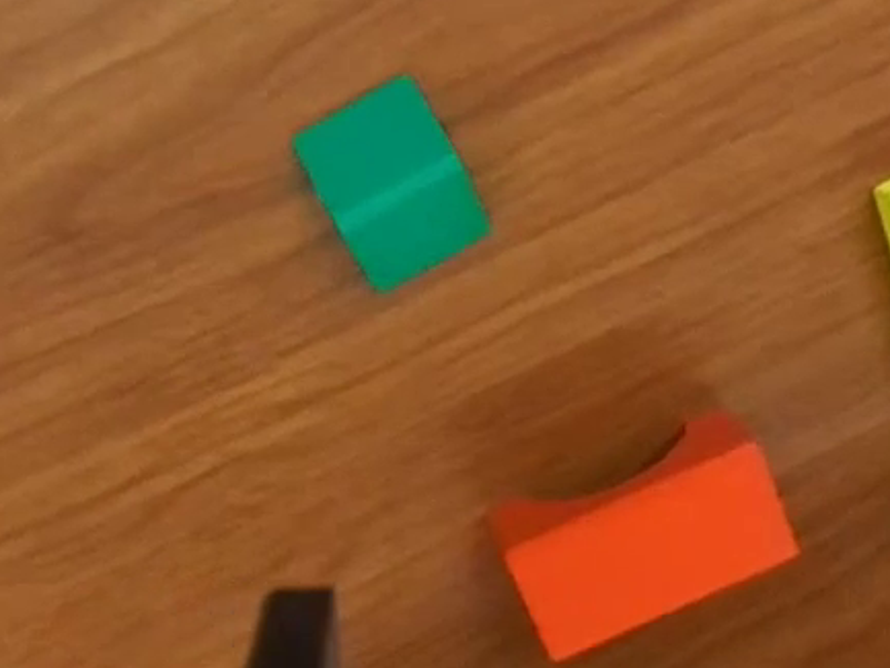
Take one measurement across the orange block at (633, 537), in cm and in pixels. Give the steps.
Physical size ≈ 6.0 cm
Edges: (519, 588), (771, 477)
Size in pixels = √((771 − 519)² + (588 − 477)²) = 275 px
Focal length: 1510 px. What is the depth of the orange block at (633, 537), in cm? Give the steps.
Distance from the camera = focal length × physical size ÷ size in pixels = 1510 × 6.0 ÷ 275 = 32.9 cm
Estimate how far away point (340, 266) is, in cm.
33.7
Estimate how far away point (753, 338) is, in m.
0.352
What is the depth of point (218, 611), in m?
0.357
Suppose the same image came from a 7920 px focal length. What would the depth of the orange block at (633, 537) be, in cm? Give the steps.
Distance from the camera = focal length × physical size ÷ size in pixels = 7920 × 6.0 ÷ 275 = 172.8 cm
